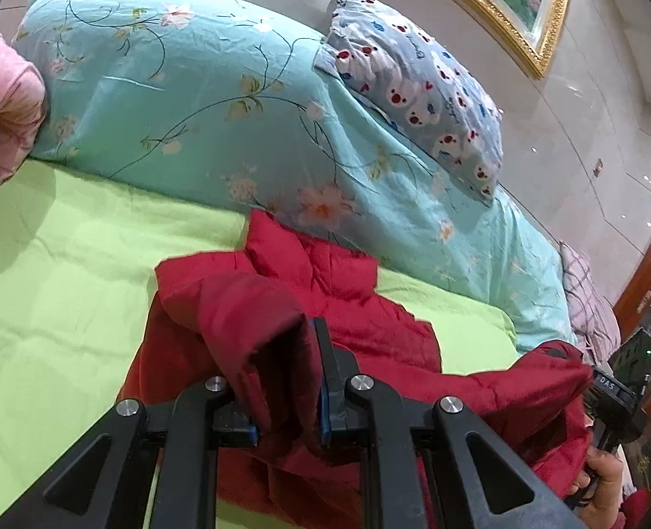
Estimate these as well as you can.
For the green sheet located at (40, 272) versus the point at (120, 193), the deeper object is the point at (120, 193).
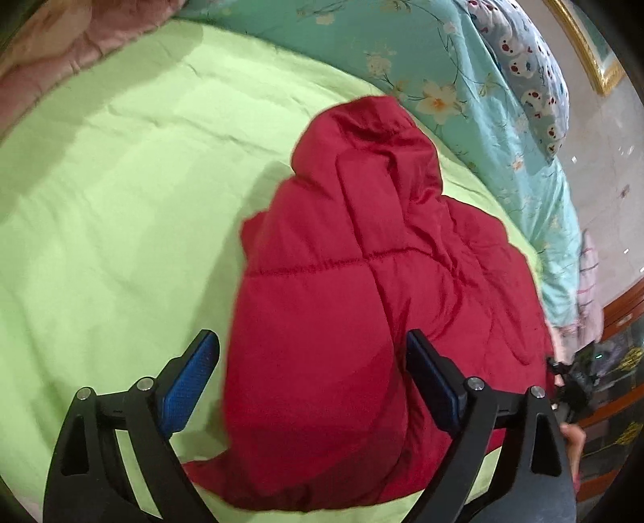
For the light green bed sheet located at (120, 200) versus the teal floral duvet located at (463, 81), the deeper object is the teal floral duvet.
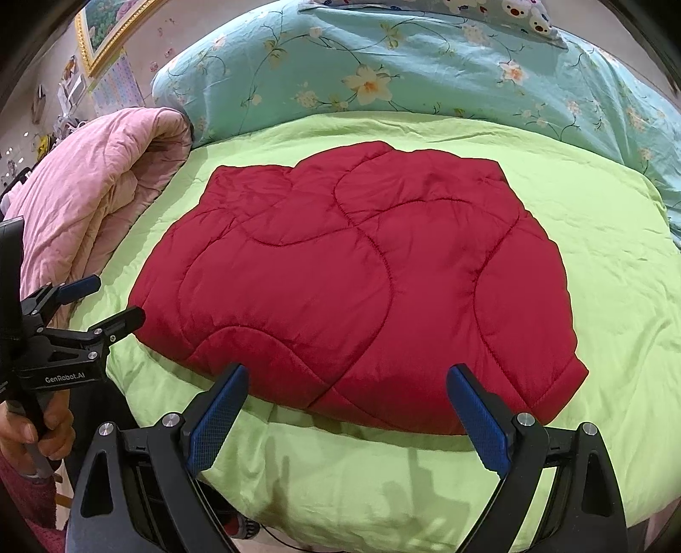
For the red quilted garment located at (353, 280) versus the point at (184, 333), the deeper object is the point at (184, 333).
